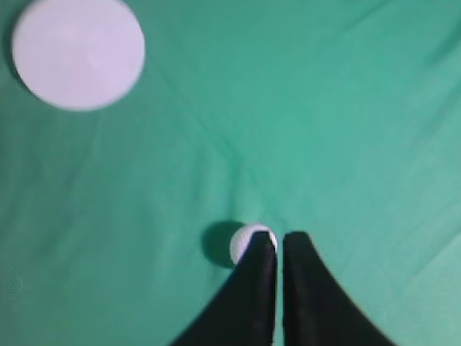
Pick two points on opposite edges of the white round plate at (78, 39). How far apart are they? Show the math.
Physical size ≈ 12.4 cm
Opposite edges: (12, 47), (144, 47)
Apparent size = 144 - 12 = 132 px
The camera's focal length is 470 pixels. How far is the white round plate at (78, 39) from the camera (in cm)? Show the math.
Depth = focal length * physical size / apparent size = 470 * 12.4 / 132 = 44.2 cm
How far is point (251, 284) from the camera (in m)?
0.088
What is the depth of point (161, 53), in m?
0.483
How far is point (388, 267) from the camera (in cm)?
43.2
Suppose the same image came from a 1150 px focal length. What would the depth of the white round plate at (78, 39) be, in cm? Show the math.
Depth = focal length * physical size / apparent size = 1150 * 12.4 / 132 = 108.0 cm
